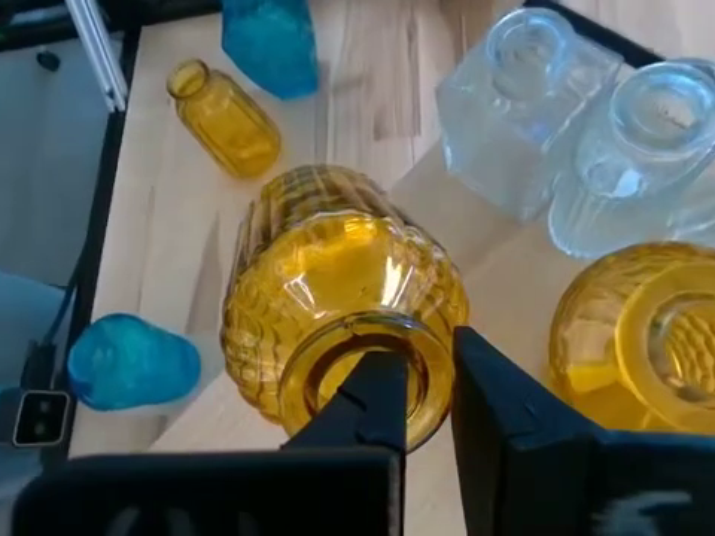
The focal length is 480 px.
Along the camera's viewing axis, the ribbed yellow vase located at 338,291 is 104 mm out.
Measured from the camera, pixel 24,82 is 1848 mm away.
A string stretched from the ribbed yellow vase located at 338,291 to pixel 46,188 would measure 1895 mm.
